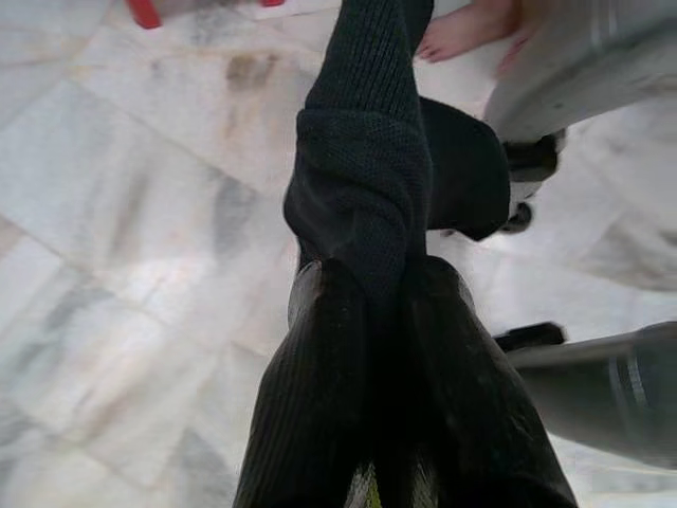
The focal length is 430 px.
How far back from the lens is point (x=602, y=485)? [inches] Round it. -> 26
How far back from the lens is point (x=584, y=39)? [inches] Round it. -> 12
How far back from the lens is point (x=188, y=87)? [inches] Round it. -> 34
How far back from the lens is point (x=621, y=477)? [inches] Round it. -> 26
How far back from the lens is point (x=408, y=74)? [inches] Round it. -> 4
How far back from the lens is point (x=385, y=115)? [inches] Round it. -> 3
